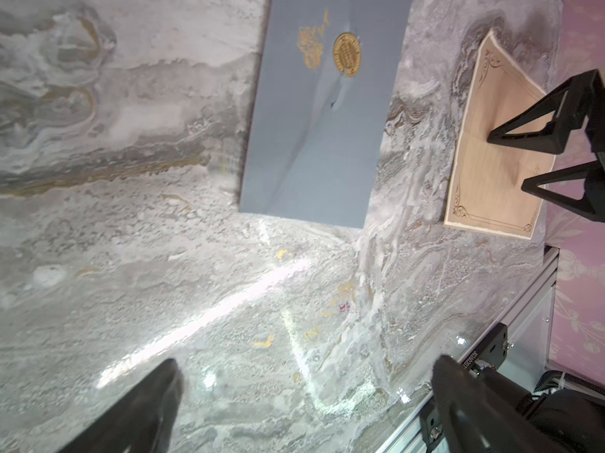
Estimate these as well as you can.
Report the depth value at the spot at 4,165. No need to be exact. approx. 0.11 m
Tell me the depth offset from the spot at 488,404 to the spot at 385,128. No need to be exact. approx. 0.14 m
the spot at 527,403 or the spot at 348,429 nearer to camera the spot at 348,429
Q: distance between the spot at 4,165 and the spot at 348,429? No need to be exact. approx. 0.31 m
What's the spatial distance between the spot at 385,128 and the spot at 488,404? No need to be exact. approx. 0.19 m
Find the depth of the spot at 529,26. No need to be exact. approx. 0.29 m
